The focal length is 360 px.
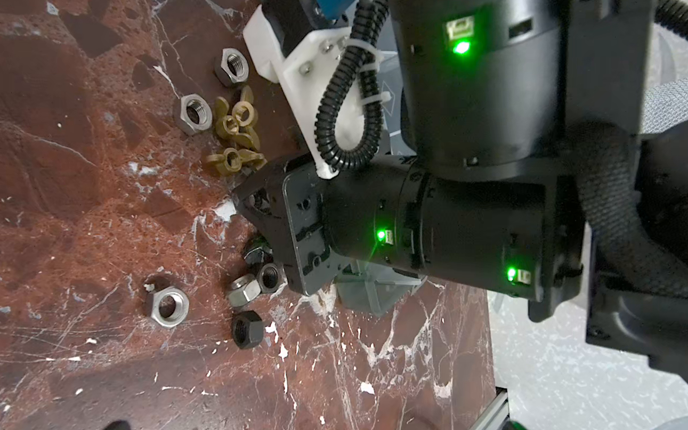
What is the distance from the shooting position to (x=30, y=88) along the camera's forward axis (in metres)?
0.187

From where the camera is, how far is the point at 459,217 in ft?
0.507

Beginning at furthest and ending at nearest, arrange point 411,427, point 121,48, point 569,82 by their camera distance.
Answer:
point 411,427, point 121,48, point 569,82

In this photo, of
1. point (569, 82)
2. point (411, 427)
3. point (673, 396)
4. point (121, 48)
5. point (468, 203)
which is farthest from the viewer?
point (673, 396)

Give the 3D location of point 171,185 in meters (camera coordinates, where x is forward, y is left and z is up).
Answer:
(0.241, 0.119, 0.018)

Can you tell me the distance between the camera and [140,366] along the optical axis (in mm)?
211

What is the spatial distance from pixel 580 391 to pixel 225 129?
73.3 cm

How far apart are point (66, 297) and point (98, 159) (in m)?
0.077

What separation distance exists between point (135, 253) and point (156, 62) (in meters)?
0.123

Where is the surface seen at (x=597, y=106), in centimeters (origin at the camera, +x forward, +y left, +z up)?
(11.1, -7.2, 2.9)

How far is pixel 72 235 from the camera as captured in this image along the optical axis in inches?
7.59

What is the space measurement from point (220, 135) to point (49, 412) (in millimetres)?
194

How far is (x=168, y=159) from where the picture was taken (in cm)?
24.2

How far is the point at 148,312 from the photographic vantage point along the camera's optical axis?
0.718 feet

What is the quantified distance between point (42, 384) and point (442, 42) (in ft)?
0.778

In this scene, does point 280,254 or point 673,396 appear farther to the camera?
point 673,396

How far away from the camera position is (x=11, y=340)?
6.56 inches

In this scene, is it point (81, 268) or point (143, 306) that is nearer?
point (81, 268)

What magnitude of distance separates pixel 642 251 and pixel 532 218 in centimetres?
3.3

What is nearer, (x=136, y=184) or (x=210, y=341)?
(x=136, y=184)

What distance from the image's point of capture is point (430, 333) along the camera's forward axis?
50.9cm

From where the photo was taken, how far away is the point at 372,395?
0.391m

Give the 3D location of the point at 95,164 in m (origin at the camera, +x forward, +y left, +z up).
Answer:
(0.206, 0.149, 0.028)
